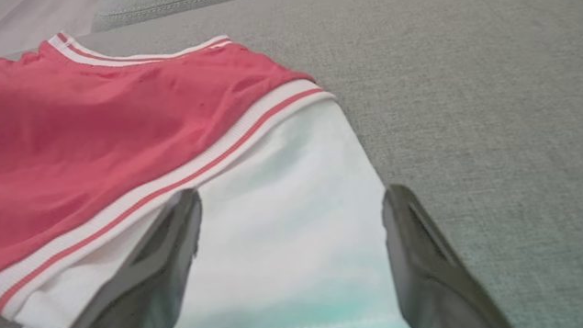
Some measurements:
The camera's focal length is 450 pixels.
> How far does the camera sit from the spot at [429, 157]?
175 millimeters
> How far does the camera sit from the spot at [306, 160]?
180 millimeters
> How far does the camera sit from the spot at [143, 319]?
75 millimeters
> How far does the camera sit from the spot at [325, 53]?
249 millimeters
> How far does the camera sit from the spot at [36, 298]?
141 millimeters
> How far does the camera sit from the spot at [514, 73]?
206 millimeters
